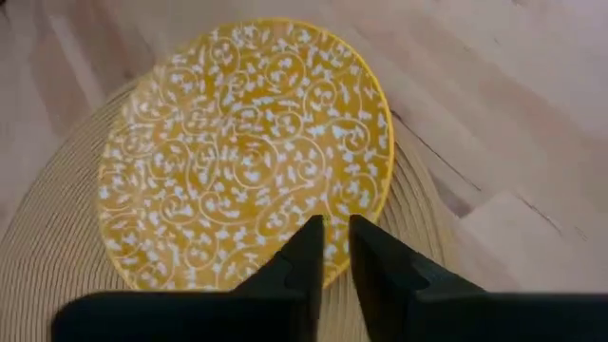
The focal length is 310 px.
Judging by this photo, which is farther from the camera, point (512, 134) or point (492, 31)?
point (492, 31)

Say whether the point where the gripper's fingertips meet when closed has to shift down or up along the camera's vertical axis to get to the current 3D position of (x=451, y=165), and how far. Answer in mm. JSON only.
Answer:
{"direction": "up", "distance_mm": 23}

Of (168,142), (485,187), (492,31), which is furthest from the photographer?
(168,142)

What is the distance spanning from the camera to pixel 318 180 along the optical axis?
0.204 m

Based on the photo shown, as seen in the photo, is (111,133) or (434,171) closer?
(434,171)

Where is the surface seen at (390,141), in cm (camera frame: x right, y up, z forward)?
(4.9, 1.9, 17.8)

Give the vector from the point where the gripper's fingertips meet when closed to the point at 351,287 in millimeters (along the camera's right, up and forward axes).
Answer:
(17, -49, 74)

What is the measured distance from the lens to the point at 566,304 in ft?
0.111

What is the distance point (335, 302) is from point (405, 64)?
16.7 centimetres

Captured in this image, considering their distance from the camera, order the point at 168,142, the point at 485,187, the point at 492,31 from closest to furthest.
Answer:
1. the point at 485,187
2. the point at 492,31
3. the point at 168,142

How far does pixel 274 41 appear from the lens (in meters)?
0.226

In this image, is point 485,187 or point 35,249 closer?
point 485,187

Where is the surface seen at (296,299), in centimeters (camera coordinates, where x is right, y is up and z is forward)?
(-0.1, -1.5, 3.7)

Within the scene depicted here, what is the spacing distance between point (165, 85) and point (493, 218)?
252 mm

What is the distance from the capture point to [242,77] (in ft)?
0.768

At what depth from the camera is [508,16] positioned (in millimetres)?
208

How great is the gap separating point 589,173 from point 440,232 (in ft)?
0.286

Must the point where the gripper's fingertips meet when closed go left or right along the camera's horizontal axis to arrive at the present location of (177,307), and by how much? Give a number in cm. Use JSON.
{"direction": "left", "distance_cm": 2.5}

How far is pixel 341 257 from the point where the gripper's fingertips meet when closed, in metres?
0.074

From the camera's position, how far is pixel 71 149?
27.9cm

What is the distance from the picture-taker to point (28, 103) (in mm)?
317

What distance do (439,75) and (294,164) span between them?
0.117 metres

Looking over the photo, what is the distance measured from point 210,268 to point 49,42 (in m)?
0.336

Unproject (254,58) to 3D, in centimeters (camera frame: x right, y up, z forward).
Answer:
(-3.9, 8.7, 23.1)

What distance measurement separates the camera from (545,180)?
0.571ft

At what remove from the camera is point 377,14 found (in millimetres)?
237

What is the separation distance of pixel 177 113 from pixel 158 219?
0.085m
